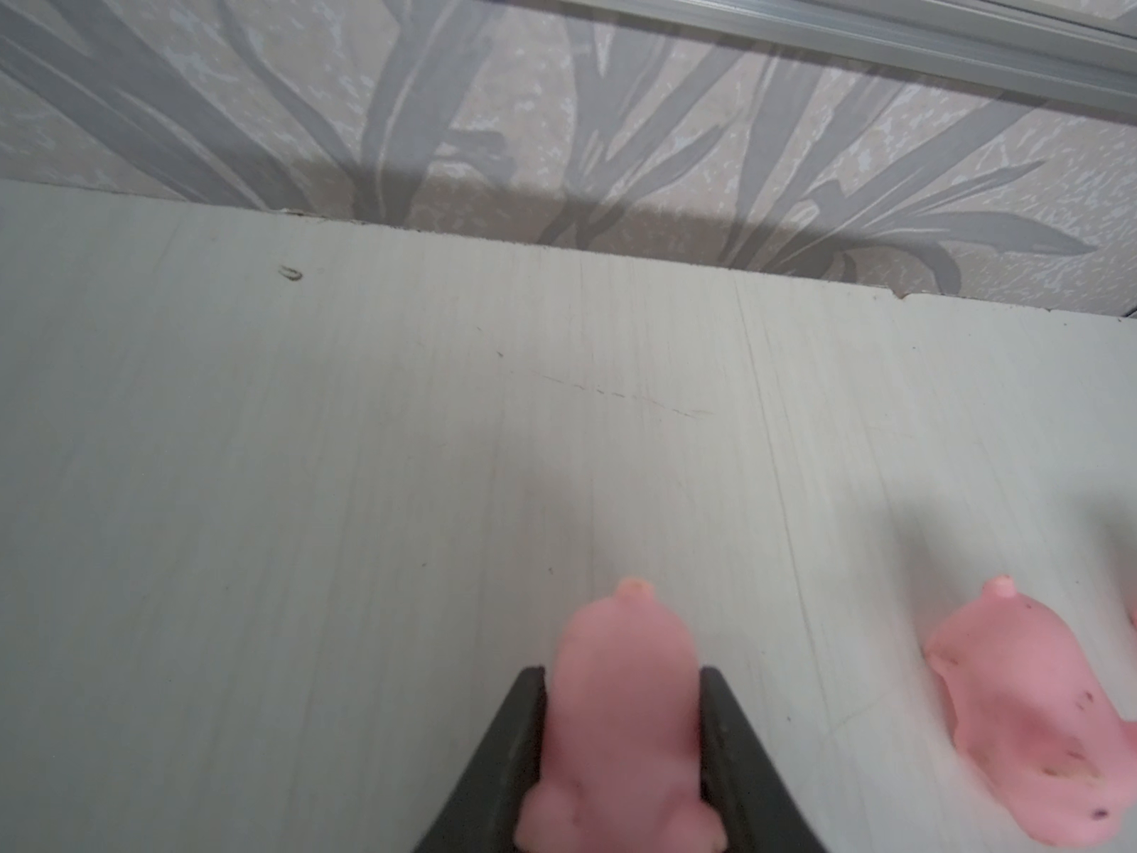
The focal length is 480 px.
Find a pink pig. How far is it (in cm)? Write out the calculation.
Location: (1064, 762)
Opposite edges: (983, 777), (1088, 665)
Size in pixels = √((1088 - 983)² + (777 - 665)²) = 154 px
True size ≈ 3.2 cm
Depth = focal length · true size / size in pixels = 480 · 3.2 / 154 = 10.0 cm
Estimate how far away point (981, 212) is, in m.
0.400
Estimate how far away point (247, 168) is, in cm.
29.7
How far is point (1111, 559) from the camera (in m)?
0.152
